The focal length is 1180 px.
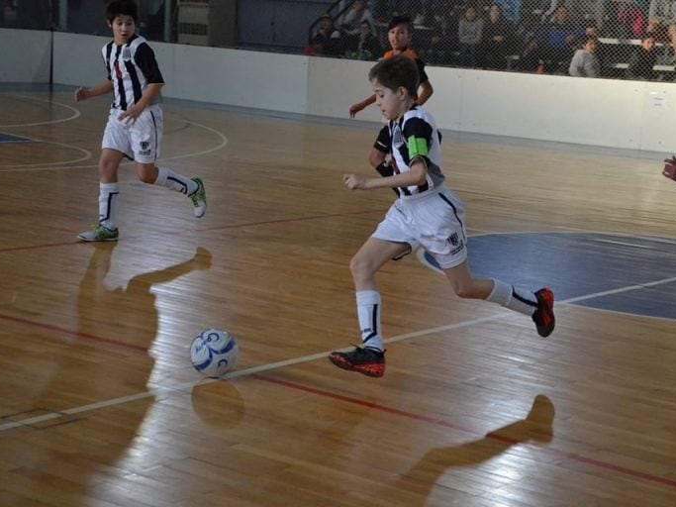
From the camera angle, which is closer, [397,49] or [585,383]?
[585,383]

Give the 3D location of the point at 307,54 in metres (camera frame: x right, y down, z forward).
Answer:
(-0.60, -3.87, 23.02)

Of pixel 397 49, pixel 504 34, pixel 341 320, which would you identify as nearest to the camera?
pixel 341 320

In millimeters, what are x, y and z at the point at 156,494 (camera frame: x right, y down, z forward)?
(-602, 801, 3927)

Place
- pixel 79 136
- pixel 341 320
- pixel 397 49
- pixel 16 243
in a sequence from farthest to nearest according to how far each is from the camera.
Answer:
pixel 79 136
pixel 397 49
pixel 16 243
pixel 341 320

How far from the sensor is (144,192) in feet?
38.0

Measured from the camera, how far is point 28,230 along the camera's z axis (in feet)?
30.0

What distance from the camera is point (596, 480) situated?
434 cm

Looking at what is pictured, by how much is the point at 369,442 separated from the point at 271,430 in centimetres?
40

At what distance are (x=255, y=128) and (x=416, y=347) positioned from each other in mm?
13527

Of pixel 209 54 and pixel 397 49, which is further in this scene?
pixel 209 54

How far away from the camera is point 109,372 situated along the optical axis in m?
5.40

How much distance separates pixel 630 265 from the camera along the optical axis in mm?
9230

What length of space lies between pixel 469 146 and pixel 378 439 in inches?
566

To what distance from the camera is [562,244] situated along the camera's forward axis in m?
10.0

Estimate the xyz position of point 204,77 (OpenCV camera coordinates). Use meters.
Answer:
(-2.72, -3.58, 24.10)

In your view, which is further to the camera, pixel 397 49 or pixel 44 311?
pixel 397 49

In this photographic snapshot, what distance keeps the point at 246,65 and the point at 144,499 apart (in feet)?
66.5

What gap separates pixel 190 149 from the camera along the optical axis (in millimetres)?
15721

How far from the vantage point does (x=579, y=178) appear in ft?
49.8

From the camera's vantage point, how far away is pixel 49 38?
84.3ft

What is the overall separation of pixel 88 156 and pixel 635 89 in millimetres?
9533

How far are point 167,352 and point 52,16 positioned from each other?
2175 centimetres
